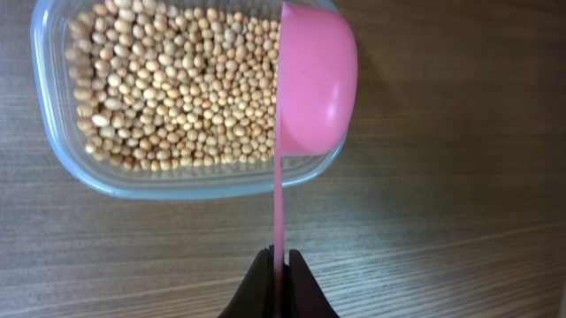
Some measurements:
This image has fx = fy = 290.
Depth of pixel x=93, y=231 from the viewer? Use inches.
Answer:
Approx. 8.5 in.
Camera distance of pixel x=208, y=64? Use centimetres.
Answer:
Approx. 18.1 cm.
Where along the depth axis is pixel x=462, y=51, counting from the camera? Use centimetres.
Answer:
Approx. 27.9 cm.
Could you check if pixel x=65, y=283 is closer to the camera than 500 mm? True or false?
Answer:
True.
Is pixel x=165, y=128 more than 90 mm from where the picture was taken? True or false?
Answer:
True.
